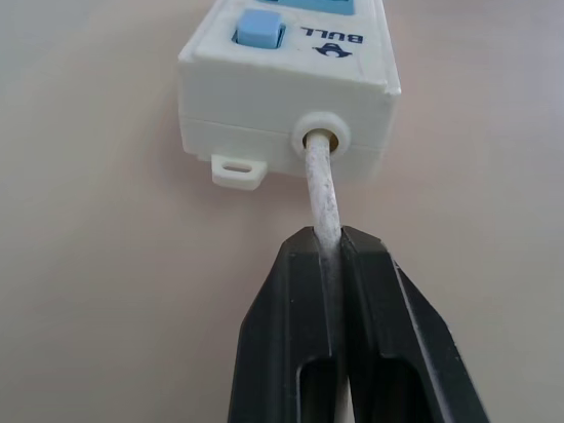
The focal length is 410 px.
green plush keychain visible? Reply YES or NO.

NO.

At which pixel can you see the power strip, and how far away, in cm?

[296, 78], 11 cm

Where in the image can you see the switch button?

[259, 30]

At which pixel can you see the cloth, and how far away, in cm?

Not visible.

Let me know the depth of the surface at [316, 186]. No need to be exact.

Approximately 10 cm.

